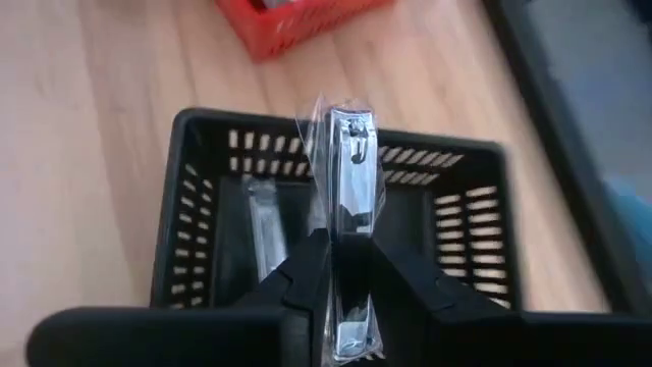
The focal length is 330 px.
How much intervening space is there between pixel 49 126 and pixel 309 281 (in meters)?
0.173

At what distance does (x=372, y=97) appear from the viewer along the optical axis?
215mm

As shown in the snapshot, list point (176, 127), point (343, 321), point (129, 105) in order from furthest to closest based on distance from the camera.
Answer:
point (129, 105)
point (176, 127)
point (343, 321)

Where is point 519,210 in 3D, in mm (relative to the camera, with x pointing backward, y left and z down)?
(-222, -132, 16)

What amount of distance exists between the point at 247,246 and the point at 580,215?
22.6 centimetres

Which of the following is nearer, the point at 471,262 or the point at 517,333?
the point at 517,333

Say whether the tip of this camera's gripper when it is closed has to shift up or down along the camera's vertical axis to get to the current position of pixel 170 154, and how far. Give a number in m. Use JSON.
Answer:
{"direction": "up", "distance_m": 0.030}

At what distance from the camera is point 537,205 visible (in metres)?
0.227

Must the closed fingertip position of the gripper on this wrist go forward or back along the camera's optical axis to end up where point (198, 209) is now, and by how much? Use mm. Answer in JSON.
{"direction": "forward", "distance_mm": 36}

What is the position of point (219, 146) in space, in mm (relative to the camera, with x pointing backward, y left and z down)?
(-148, 47, -18)

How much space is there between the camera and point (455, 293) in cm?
6.5

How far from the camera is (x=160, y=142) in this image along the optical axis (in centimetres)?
17.6

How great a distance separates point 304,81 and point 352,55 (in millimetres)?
40

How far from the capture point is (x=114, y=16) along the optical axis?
18.7cm

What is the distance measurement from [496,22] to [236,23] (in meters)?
0.196

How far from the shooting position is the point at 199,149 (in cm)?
14.2

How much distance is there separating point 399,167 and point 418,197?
3.4cm

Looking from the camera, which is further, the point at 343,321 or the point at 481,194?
the point at 481,194

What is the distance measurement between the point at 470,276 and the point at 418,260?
110mm

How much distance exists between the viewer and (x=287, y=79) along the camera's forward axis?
20.4 centimetres

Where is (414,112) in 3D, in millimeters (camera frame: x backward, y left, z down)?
(-220, -60, -49)

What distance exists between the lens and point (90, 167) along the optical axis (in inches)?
6.49

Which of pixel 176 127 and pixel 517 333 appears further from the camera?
pixel 176 127

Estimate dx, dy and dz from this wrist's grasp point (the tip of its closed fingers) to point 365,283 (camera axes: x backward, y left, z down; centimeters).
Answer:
(1.1, -0.2, 1.0)

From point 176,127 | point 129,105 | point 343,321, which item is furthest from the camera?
point 129,105

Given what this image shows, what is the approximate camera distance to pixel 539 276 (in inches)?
8.40

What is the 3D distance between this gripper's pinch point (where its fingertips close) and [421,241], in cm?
9.8
